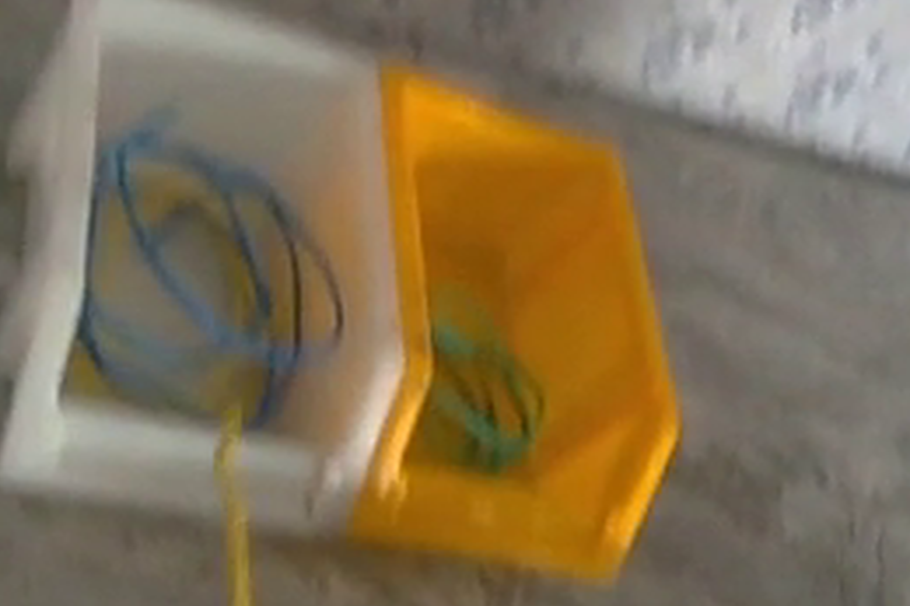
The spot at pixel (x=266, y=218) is 2.7 cm above the table.
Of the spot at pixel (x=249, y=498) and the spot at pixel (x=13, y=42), the spot at pixel (x=249, y=498) is higher.
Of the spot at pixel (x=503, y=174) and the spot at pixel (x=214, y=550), the spot at pixel (x=214, y=550) is lower.
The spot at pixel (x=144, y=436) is 4.5 cm above the table.
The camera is 41.4 cm above the table.
